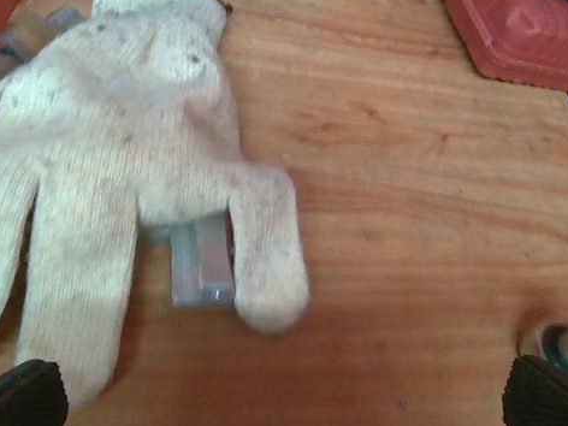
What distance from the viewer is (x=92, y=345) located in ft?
0.45

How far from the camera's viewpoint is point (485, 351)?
181mm

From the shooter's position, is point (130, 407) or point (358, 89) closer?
point (130, 407)

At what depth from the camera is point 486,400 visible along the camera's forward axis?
17.0 centimetres

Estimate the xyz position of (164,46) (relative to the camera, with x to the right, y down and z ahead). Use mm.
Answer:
(-48, -67, 189)

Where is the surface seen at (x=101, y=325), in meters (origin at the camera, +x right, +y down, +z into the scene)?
(-0.056, 0.034, 0.141)

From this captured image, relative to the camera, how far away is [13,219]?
132 millimetres

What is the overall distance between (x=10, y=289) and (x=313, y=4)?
0.23 metres

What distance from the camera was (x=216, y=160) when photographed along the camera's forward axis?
152mm

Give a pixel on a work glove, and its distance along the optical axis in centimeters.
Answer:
[102, 199], 13.9 centimeters

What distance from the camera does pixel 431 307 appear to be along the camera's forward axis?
0.18m

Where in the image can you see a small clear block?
[199,262]

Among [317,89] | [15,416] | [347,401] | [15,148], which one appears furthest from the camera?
[317,89]

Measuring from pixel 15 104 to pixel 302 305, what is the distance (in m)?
0.12

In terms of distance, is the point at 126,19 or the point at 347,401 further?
the point at 126,19

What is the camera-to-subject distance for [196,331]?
157 millimetres

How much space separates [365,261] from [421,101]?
0.11m

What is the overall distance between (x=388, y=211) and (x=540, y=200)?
89mm

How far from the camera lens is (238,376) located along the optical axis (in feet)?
0.50
